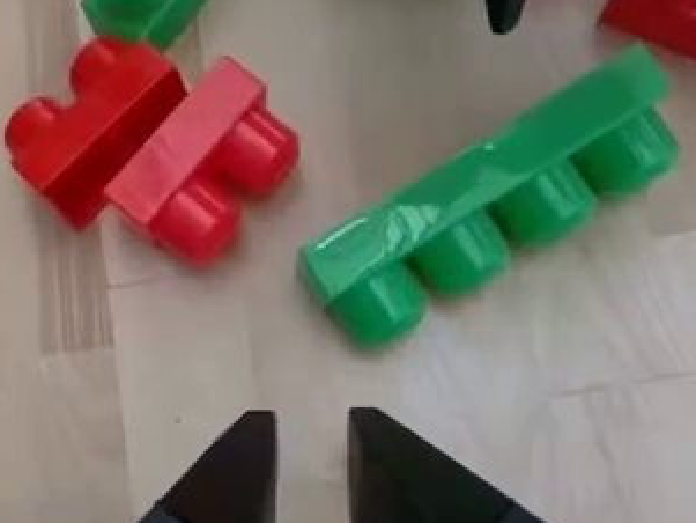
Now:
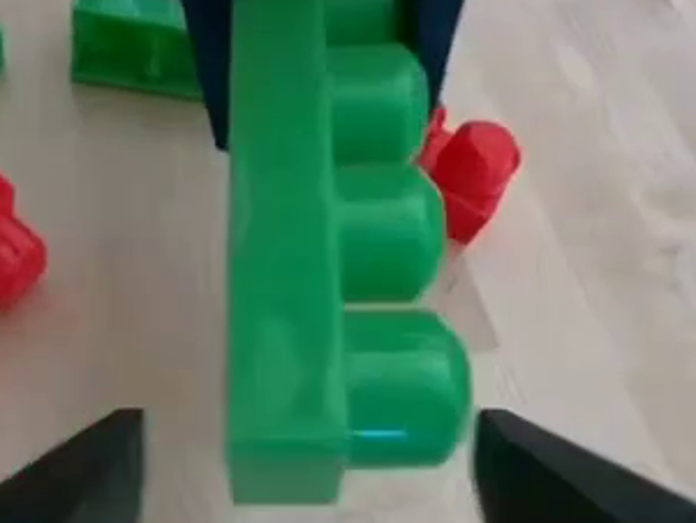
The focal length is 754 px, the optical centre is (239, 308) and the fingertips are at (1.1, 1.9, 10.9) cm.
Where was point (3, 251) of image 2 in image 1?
[260, 146]
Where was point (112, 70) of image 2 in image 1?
out of view
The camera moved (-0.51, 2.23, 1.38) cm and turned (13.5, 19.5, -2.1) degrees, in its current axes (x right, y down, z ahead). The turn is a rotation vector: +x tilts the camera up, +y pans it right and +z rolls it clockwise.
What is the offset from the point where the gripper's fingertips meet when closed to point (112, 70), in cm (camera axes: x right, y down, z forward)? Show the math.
Same point in image 1: out of view, so can't triangulate
Depth ~ 29.3 cm
Right of the camera = (x - centre x) * depth / focal length = (112 - 239) * 29.3 / 754 = -4.9 cm
Down from the camera = (y - centre y) * depth / focal length = (70 - 308) * 29.3 / 754 = -9.2 cm
Offset = (right, down, depth) - fingertips = (-4.9, -9.2, 29.3) - (1.1, 1.9, 10.9) = (-6.0, -11.1, 18.4) cm
Between the fingers? no
